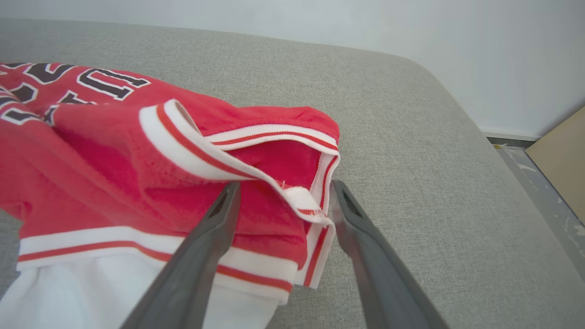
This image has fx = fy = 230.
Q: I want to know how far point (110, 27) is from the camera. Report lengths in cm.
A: I'd say 27.1 cm.
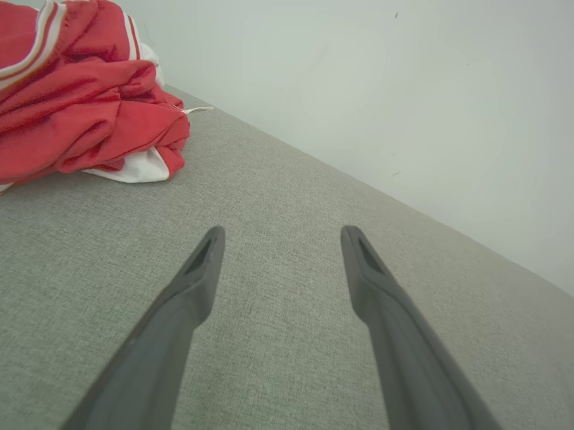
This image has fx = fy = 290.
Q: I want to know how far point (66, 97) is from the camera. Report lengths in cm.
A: I'd say 18.4 cm.
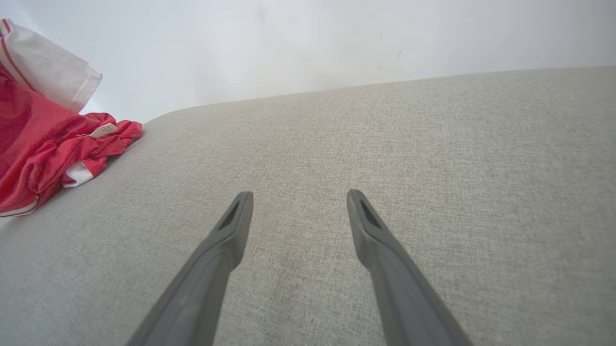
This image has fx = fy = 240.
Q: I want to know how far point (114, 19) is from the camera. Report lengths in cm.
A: I'd say 61.6 cm.
